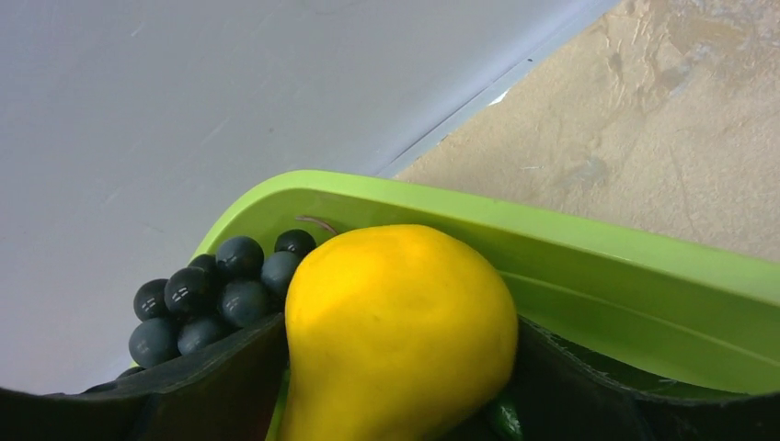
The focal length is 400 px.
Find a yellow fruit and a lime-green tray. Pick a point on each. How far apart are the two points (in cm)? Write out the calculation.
Yellow fruit: at (402, 316), depth ~ 9.3 cm
Lime-green tray: at (664, 302), depth ~ 10.1 cm
Gap across the image ~ 6.7 cm
Depth gap = 10.1 - 9.3 = 0.8 cm
Distance = sqrt(gap across the image**2 + depth gap**2) = sqrt(6.7**2 + 0.8**2) = 6.7 cm
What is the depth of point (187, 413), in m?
0.081
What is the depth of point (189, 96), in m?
0.191
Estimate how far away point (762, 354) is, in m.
0.098
